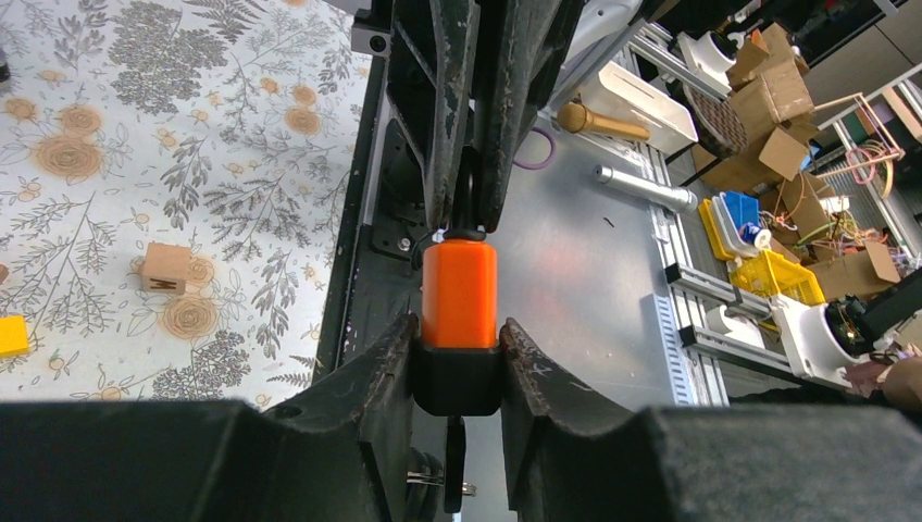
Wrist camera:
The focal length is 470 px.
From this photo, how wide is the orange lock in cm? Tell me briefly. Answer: Maybe 1.8 centimetres.
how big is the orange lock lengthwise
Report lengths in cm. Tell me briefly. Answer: close to 2.7 centimetres
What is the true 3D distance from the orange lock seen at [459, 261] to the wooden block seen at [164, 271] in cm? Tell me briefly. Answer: Estimated: 33.9 centimetres.
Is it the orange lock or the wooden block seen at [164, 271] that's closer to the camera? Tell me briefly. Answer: Looks like the orange lock.
